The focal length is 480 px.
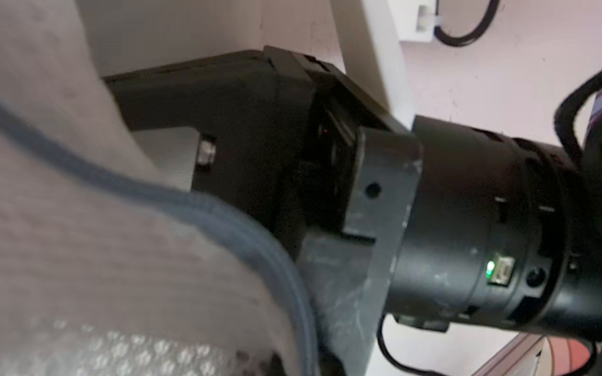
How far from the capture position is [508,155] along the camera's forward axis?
135 millimetres

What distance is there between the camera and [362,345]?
0.105 meters

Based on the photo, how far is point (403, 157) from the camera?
0.091m

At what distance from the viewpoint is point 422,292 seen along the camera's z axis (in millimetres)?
129

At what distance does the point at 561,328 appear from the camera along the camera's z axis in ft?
0.483

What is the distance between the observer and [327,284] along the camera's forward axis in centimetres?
9.8

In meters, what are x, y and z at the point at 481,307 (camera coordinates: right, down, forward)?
(0.050, 0.030, 0.137)

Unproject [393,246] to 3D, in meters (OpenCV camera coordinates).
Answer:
(0.018, 0.010, 0.097)

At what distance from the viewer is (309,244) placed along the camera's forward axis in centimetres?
9.5

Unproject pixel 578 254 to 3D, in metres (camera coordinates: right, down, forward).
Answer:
(0.077, 0.016, 0.135)

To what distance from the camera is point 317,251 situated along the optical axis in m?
0.095

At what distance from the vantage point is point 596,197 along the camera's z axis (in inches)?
5.23
